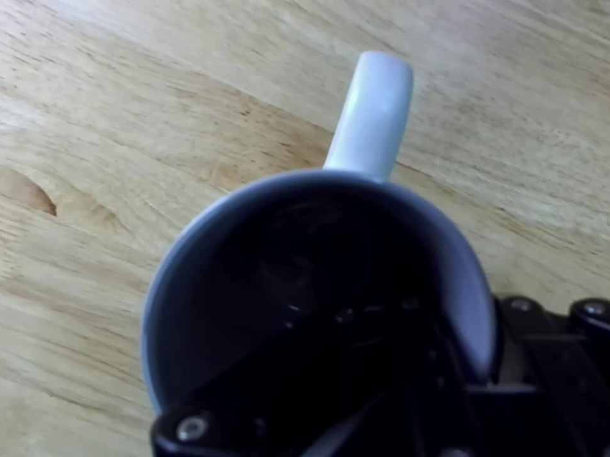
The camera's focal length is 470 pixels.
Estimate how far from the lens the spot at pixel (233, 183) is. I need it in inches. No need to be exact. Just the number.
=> 10
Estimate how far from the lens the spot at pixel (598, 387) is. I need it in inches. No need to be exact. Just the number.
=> 3
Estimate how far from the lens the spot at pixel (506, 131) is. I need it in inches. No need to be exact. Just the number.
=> 10
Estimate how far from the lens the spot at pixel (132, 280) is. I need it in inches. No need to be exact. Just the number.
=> 11
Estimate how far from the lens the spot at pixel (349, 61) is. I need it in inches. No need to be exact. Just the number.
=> 10
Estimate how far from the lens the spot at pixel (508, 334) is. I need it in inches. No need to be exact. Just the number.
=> 4
